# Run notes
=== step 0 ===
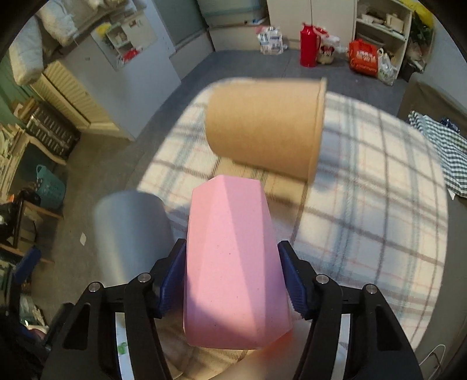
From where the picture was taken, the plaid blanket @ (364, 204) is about 14 cm away.
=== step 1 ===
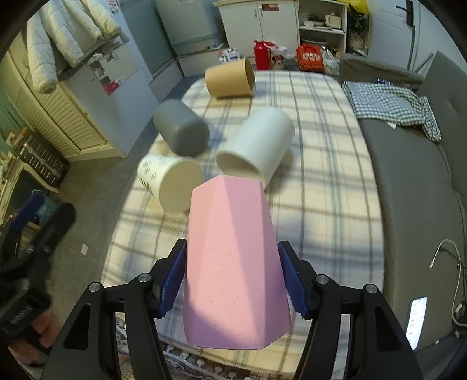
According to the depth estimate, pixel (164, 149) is 31 cm from the camera.
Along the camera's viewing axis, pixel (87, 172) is 123 cm out.
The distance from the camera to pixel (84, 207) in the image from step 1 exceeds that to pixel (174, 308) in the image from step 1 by 85 cm.
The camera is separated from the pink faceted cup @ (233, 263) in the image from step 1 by 8 cm.
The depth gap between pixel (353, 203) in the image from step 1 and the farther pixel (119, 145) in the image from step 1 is 88 cm.
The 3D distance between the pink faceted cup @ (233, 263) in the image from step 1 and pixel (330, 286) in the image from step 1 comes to 5 cm.
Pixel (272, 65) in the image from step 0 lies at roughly 106 cm from the camera.
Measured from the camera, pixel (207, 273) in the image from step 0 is 8 cm away.
